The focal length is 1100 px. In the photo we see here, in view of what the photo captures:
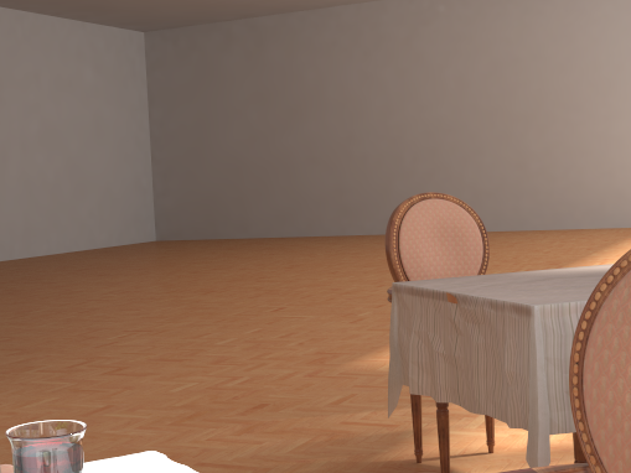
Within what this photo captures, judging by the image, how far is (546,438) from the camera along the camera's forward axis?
8.48 feet

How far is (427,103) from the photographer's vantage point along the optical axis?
1863cm

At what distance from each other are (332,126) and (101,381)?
45.9ft

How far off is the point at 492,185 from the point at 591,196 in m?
1.58

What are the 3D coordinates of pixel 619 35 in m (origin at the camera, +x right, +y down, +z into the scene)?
(4.66, -3.11, 17.32)

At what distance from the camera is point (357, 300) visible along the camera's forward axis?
9026 millimetres

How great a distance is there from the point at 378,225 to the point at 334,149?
157 centimetres

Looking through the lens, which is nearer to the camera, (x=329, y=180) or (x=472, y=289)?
(x=472, y=289)

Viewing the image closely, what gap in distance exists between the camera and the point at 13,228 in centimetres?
1714

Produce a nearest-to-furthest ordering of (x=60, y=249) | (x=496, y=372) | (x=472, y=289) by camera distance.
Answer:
(x=496, y=372), (x=472, y=289), (x=60, y=249)

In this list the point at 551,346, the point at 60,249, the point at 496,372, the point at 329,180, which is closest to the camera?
the point at 551,346

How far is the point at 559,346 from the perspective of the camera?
2613 millimetres

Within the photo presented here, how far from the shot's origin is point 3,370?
20.3ft

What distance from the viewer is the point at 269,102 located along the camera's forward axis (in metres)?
19.8

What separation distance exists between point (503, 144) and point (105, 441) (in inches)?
572

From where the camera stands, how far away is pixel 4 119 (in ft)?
55.8

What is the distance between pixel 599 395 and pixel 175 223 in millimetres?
19663

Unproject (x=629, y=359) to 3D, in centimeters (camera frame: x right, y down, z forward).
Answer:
(37, 15, 134)

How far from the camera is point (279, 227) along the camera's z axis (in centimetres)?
1989

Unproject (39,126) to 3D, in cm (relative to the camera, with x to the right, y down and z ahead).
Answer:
(-455, -181, 1781)

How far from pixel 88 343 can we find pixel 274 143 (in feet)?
42.4

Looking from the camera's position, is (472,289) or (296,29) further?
(296,29)
